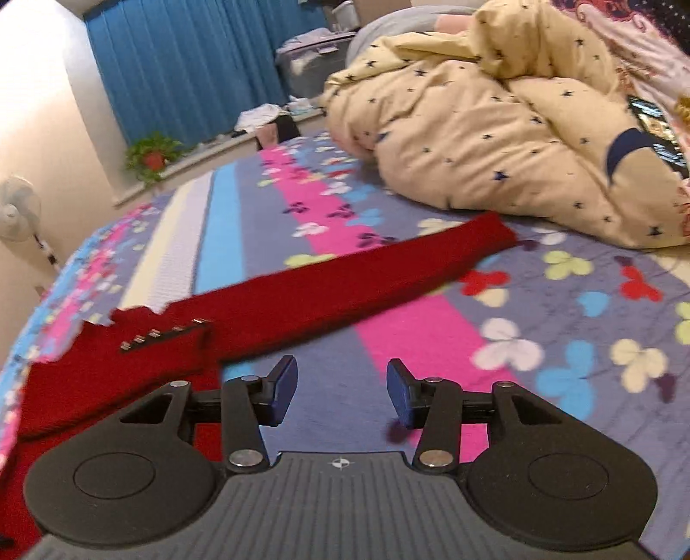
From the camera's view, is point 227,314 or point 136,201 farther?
point 136,201

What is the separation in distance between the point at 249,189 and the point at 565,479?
3.480 feet

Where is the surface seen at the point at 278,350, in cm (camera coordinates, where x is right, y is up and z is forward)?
(-7.2, -7.2, 36.8)

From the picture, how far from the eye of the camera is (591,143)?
1.048 feet

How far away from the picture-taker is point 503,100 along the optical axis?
0.411 m

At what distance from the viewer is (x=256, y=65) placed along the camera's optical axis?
2032 millimetres

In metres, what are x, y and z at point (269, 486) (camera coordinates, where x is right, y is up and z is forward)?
(-0.013, -0.036, 0.049)

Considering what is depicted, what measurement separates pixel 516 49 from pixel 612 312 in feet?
1.471

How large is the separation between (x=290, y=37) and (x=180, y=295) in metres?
2.536

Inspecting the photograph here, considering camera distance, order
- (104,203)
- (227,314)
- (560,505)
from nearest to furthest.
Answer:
(560,505)
(227,314)
(104,203)

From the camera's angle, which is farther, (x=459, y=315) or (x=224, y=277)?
(x=224, y=277)

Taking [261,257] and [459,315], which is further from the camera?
[261,257]

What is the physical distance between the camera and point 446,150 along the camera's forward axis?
46.5 centimetres

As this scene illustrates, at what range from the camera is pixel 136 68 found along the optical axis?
173.5 cm

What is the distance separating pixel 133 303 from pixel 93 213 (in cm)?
174.7

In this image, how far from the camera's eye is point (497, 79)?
1.451 feet

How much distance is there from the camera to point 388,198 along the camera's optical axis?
0.655 meters

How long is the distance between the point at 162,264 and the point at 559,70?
3.024 feet

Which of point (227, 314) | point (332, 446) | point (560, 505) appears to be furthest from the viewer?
point (227, 314)

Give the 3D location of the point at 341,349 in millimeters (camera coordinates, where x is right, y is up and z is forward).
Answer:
(1, -66, 349)

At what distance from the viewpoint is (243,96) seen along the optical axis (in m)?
2.143

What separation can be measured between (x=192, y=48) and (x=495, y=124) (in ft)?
8.355

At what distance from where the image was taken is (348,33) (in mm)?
1642
